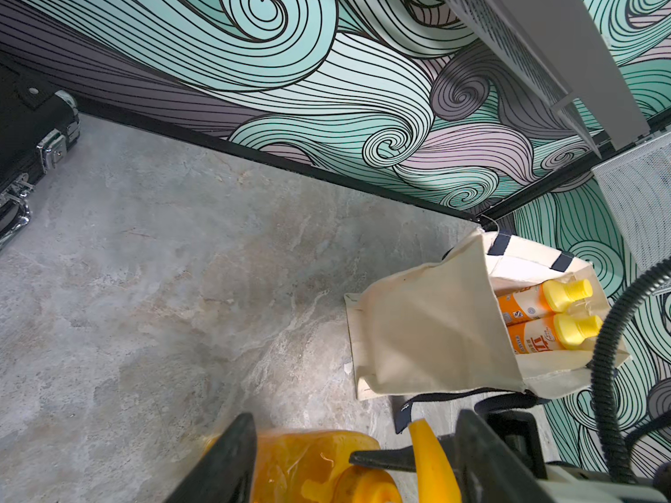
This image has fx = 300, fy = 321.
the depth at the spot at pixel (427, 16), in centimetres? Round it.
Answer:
approximately 37 centimetres
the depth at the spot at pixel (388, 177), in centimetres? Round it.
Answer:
approximately 66 centimetres
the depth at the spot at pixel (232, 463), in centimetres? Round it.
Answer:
approximately 8 centimetres
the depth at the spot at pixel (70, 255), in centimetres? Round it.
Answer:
approximately 32 centimetres
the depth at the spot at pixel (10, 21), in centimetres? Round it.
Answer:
approximately 32 centimetres
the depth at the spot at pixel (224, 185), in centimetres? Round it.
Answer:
approximately 44 centimetres
